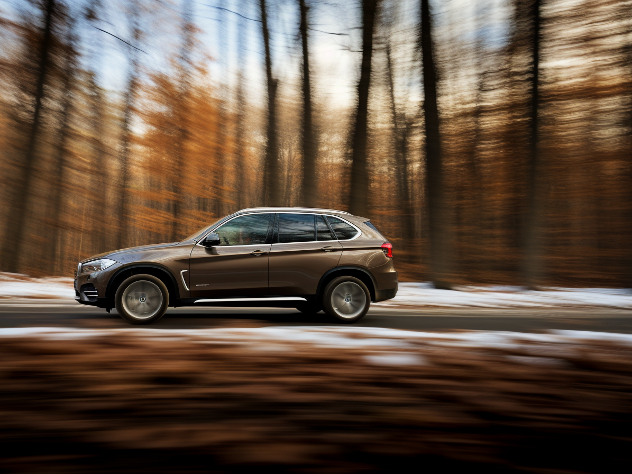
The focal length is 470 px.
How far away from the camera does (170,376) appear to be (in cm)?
348

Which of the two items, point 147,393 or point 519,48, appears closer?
point 147,393

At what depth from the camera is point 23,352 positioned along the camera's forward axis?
3.98 meters

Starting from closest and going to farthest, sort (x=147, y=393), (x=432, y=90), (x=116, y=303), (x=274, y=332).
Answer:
(x=147, y=393) → (x=274, y=332) → (x=116, y=303) → (x=432, y=90)

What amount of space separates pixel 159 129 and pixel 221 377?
1714 centimetres

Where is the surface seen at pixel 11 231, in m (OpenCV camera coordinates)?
(-9.97, -0.16, 15.24)

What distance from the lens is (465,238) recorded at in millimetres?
20547

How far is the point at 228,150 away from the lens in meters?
20.1

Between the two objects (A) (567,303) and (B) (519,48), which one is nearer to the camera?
(A) (567,303)

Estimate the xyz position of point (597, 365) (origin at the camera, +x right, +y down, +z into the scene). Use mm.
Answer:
(2455, 1119, 4150)

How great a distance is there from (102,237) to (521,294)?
16659mm

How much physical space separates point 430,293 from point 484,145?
24.6 feet

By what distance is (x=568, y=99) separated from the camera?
14.0 metres

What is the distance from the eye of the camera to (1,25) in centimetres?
1406

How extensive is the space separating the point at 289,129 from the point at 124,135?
21.8ft

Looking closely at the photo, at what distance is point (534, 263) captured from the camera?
13849mm

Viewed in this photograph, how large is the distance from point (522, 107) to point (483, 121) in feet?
7.12

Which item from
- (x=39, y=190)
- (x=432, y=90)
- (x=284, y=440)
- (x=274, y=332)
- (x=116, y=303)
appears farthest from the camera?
(x=39, y=190)

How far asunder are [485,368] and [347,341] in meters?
1.57

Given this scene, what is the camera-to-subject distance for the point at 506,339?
17.5 ft

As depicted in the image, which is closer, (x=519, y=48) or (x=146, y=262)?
(x=146, y=262)

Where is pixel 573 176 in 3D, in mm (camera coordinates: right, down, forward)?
(8835, -2078, 16304)

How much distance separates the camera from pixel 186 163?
1934 cm
